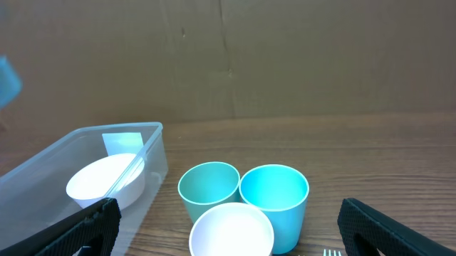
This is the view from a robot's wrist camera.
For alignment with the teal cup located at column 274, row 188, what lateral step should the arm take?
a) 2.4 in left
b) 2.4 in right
b
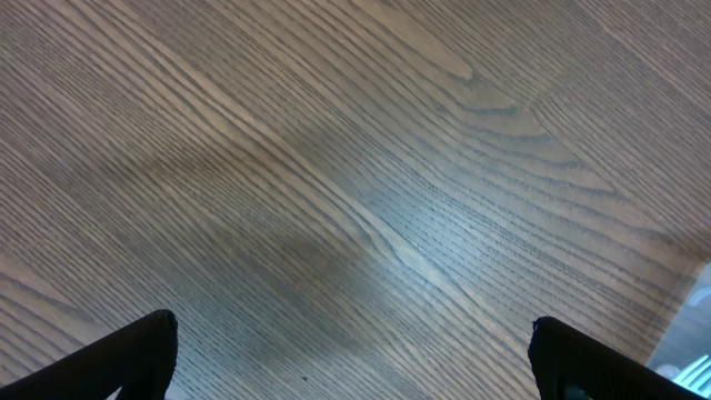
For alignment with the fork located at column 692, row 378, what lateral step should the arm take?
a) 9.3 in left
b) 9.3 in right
b
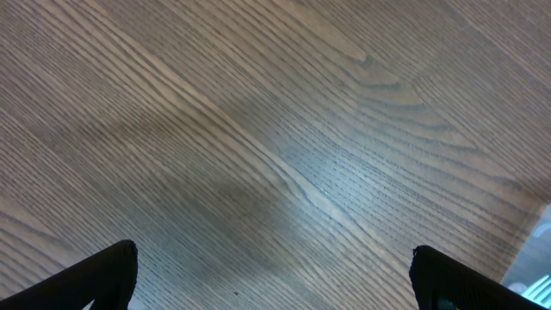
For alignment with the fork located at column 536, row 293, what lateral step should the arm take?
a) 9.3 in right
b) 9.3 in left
a
